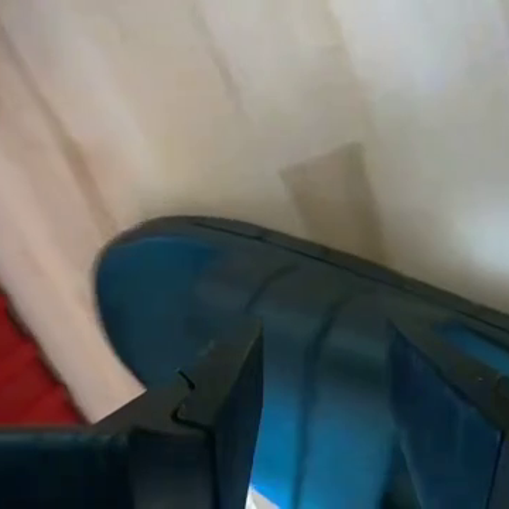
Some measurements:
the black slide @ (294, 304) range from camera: 14.7 centimeters
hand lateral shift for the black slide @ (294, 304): Left by 0.9 centimeters
